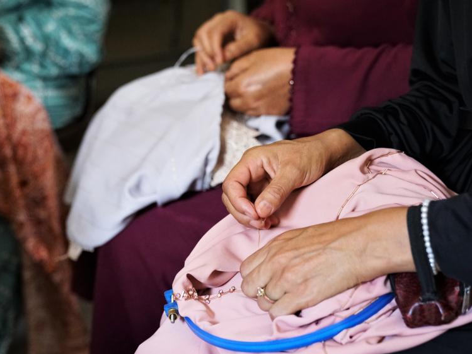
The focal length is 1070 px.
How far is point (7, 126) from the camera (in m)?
1.598
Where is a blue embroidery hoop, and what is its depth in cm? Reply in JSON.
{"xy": [282, 341], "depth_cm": 88.6}
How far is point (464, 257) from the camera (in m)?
0.869
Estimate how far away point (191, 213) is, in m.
1.197
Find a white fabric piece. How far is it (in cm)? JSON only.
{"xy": [148, 151], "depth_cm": 127.5}
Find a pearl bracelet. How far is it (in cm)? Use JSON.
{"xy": [427, 236], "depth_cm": 88.1}
